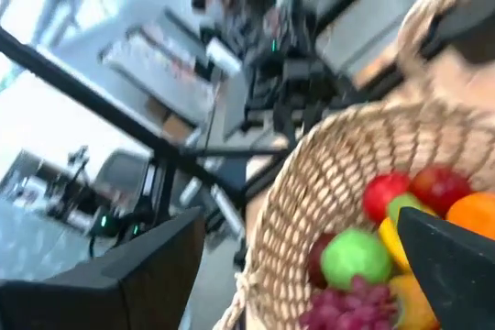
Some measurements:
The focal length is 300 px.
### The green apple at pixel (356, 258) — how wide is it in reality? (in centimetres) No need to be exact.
I'd say 6cm.

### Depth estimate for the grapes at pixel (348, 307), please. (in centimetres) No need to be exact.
Looks like 30cm.

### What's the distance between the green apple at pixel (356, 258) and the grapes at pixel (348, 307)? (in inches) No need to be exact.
Around 2in.

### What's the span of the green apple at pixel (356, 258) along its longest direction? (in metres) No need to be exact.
I'd say 0.08m.

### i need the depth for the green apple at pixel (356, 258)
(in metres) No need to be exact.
Its depth is about 0.34m.

